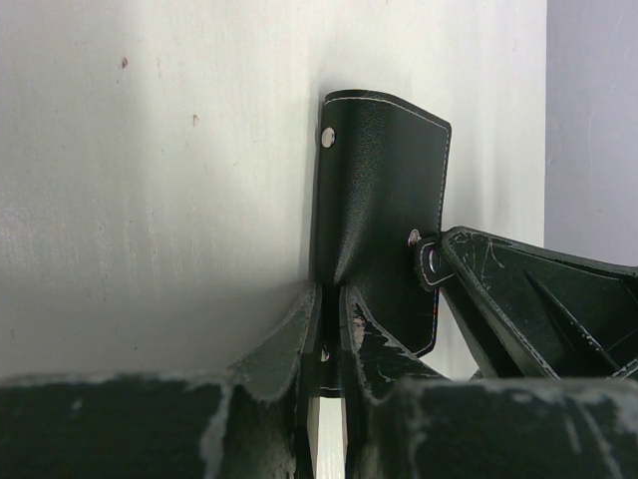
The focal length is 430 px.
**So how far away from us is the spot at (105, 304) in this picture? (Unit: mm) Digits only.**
97

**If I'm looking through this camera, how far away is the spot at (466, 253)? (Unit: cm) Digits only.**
17.4

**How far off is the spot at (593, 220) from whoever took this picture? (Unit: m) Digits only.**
0.507

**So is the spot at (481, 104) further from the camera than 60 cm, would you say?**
no

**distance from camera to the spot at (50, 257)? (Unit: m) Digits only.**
0.088

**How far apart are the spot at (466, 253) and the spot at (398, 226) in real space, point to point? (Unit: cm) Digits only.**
3.3

